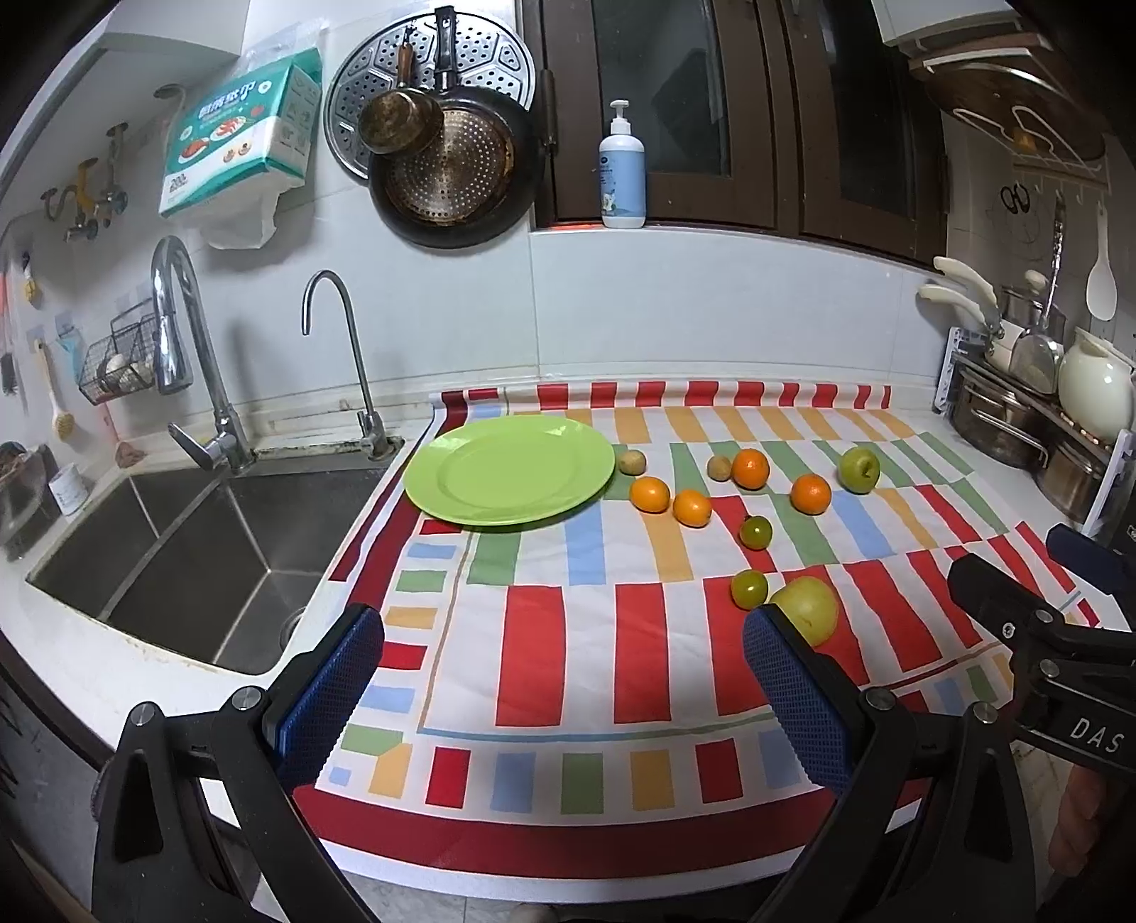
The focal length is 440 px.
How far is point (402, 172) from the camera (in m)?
0.41
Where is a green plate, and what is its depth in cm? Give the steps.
Position in the image: (534, 466)
Edges: (405, 486), (613, 453)
Size in the image = sqrt((613 - 405)**2 + (486 - 453)**2) = 211 px
Actual size ~ 22.0 cm
Depth = focal length * actual size / size in the image = 440 * 22.0 / 211 = 45.9 cm
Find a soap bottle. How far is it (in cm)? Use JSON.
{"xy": [621, 152], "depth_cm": 43.9}
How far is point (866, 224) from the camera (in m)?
0.50
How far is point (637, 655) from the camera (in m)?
0.27
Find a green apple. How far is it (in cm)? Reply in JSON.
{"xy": [858, 469], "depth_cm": 38.1}
